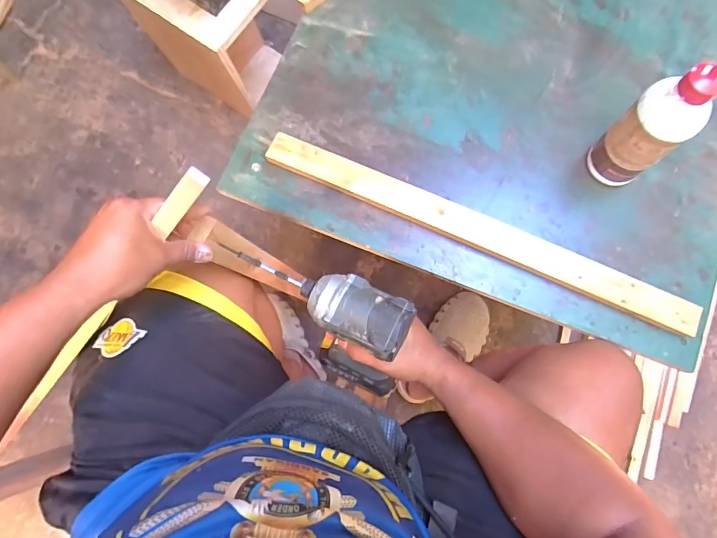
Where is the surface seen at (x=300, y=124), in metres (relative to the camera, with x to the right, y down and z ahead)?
(-0.082, -0.209, 0.613)

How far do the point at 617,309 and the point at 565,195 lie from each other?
16.7 cm

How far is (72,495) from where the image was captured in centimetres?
41.7

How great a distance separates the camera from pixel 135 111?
3.811ft

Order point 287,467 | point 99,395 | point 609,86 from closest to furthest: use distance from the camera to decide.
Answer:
point 287,467, point 99,395, point 609,86

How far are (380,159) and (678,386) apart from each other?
892mm

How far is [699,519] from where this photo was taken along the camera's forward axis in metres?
0.899

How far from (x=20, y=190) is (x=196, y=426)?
3.562ft

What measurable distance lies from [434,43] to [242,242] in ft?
1.344

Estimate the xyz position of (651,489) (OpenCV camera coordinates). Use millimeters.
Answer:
(690, 519, 940)

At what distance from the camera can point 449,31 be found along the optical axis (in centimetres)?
62.1

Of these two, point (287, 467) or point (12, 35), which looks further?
point (12, 35)

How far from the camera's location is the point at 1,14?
1232mm

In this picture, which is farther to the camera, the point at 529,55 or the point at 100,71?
the point at 100,71

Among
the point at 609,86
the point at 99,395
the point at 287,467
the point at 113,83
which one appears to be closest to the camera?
the point at 287,467

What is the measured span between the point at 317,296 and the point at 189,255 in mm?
131

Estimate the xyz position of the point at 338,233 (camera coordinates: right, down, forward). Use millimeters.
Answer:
(-26, -49, 578)

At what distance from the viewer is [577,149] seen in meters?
0.574

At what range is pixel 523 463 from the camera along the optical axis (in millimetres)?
359

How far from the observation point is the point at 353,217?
1.908 ft

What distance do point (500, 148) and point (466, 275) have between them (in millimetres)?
190

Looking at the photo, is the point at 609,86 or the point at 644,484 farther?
the point at 644,484

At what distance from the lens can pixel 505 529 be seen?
369 millimetres
